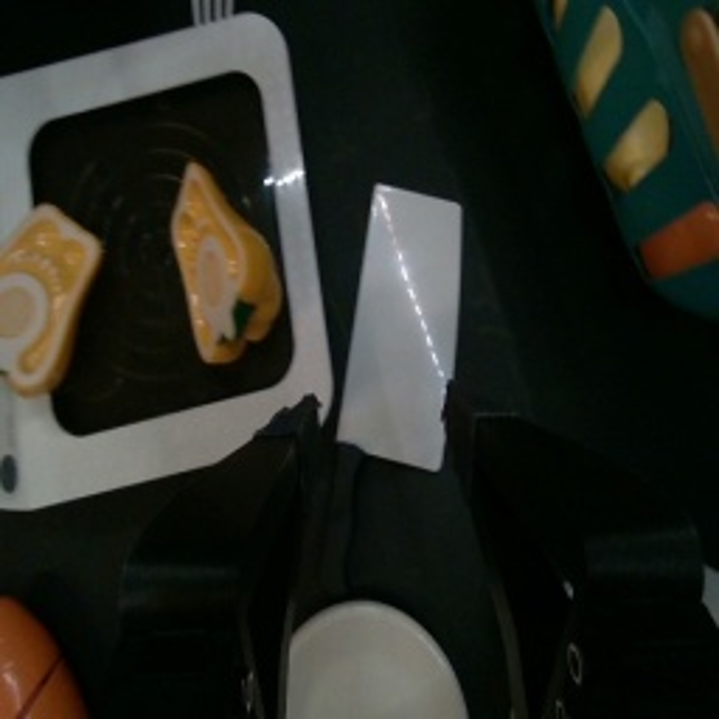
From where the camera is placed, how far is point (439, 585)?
201 mm

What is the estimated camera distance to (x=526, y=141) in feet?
0.716

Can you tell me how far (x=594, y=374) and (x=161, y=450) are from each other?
201mm

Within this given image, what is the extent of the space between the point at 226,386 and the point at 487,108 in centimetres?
16.3

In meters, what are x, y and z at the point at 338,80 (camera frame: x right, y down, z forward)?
(-0.012, -0.104, 0.220)

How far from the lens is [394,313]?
209mm

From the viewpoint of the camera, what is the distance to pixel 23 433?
0.193 meters

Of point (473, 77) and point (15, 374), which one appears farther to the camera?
point (473, 77)

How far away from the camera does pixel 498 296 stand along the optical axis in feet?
0.695

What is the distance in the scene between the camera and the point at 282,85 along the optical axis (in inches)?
8.30

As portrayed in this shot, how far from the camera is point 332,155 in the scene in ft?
0.709

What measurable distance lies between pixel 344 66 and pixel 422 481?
159mm

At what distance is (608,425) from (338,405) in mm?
128

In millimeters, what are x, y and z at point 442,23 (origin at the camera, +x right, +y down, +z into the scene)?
(41, -128, 224)

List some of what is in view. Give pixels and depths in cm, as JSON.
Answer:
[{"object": "white card", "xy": [408, 324], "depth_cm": 20.8}]

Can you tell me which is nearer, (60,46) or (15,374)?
(15,374)

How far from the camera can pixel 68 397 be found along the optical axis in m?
0.198
